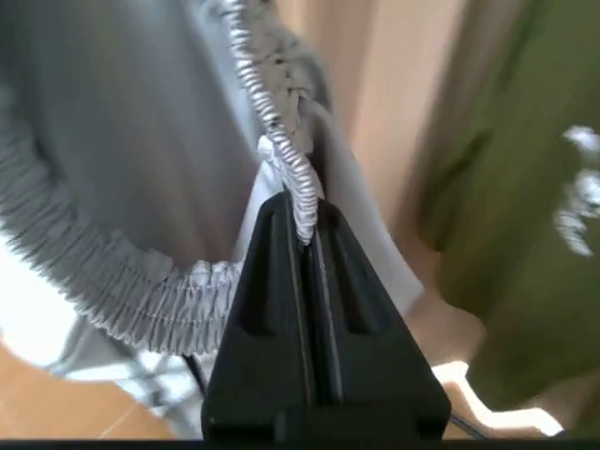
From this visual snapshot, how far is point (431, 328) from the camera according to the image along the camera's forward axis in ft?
3.302

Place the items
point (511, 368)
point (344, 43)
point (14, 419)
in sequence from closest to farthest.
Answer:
point (511, 368) → point (344, 43) → point (14, 419)

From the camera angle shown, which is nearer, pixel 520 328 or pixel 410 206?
pixel 520 328

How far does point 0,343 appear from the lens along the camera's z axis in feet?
3.647

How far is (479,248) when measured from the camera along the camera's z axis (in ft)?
2.059

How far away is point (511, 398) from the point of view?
1.929 ft

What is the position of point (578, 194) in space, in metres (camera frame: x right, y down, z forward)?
(0.279, -0.031, 0.429)

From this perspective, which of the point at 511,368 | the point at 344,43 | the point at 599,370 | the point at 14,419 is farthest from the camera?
the point at 14,419

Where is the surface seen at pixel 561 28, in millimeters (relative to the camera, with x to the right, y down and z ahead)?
(266, -201, 432)

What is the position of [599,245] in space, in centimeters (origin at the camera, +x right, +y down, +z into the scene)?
(28.5, 2.0, 40.7)

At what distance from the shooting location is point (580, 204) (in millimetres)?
427

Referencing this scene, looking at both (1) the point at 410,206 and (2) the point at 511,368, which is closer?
(2) the point at 511,368

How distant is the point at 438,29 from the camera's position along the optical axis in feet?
1.710

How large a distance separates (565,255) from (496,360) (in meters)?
0.212

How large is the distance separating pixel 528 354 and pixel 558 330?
0.238ft

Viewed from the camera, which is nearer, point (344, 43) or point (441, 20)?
point (441, 20)

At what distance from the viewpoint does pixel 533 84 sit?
0.479 meters

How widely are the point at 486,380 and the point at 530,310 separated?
174mm

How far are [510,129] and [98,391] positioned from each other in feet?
3.613

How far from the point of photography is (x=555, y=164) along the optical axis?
0.460 metres

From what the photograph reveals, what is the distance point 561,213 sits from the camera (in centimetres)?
45.2

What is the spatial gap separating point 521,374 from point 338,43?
0.597 m

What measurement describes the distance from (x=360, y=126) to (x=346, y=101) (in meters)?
0.059
